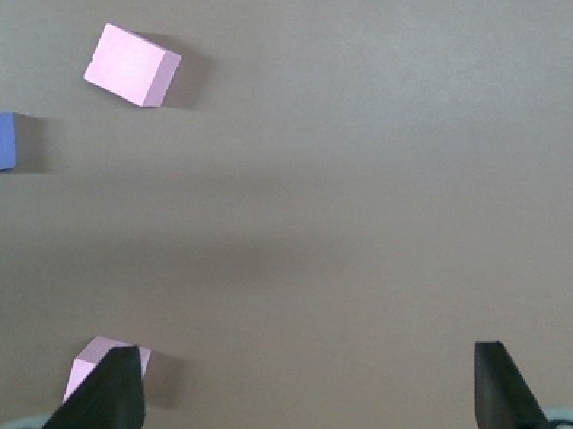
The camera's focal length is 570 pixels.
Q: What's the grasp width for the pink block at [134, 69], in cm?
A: 7.5
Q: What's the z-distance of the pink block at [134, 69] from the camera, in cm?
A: 54.2
